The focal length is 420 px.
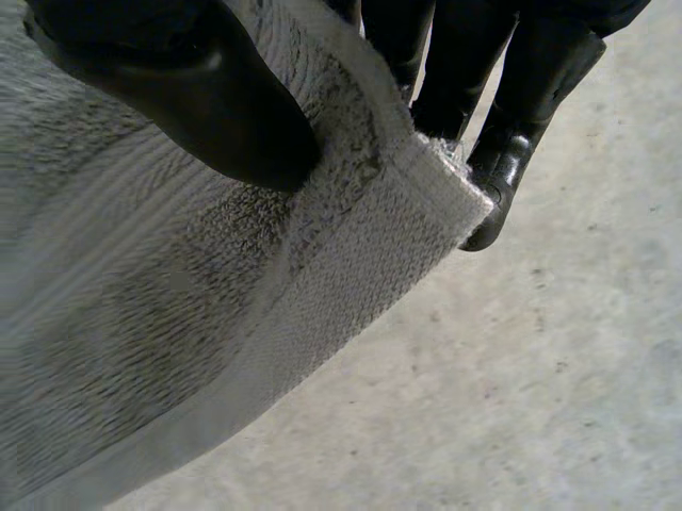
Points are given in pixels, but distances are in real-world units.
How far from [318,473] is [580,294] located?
47.1 cm

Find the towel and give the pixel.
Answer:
[214, 308]

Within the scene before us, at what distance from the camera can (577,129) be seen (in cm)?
66.5

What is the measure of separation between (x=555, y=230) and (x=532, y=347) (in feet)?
0.603

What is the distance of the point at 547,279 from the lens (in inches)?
25.11

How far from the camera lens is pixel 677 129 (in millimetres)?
691

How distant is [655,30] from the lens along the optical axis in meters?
0.696

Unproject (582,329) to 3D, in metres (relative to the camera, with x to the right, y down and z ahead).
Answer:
(0.378, 0.120, 0.642)

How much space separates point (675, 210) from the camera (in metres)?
0.683

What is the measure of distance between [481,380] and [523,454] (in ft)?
0.419

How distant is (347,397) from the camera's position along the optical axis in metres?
0.573

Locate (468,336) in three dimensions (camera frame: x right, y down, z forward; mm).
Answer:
(190, 124, 609)

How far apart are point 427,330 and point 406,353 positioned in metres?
0.045

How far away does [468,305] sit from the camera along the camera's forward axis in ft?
2.013

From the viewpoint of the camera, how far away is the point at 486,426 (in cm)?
60.3
